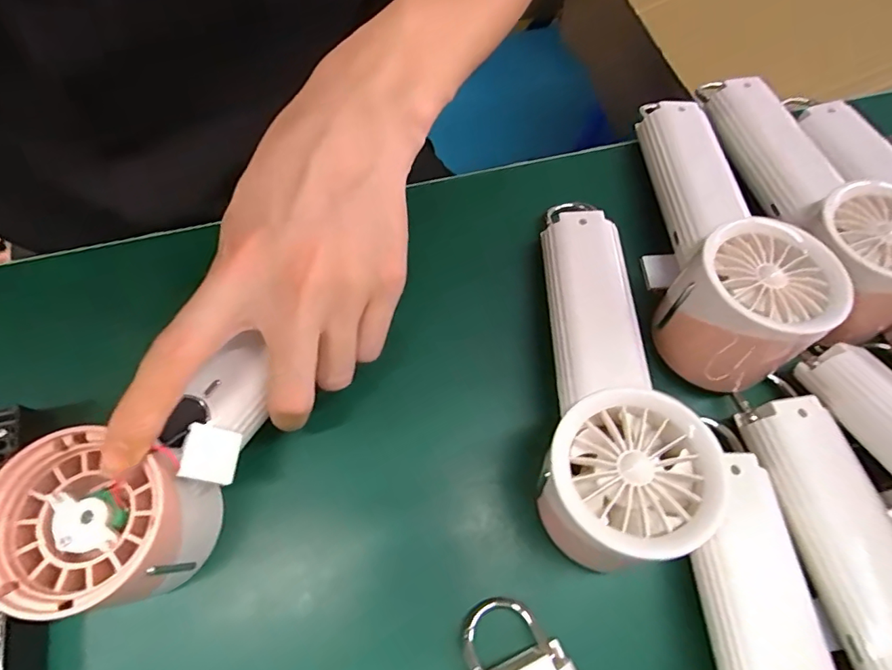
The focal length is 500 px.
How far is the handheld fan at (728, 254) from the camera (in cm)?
26.7
